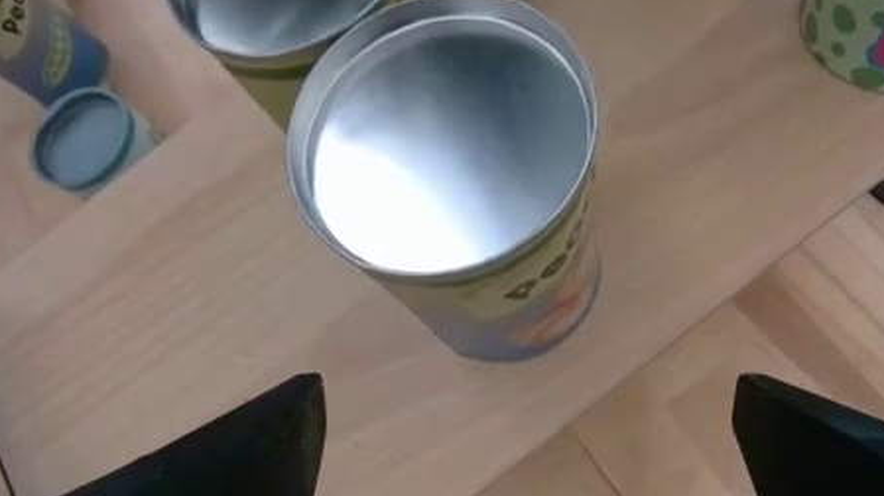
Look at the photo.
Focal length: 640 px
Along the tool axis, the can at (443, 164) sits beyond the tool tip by 3.9 cm.
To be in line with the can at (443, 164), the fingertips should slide 1.8 cm to the left.
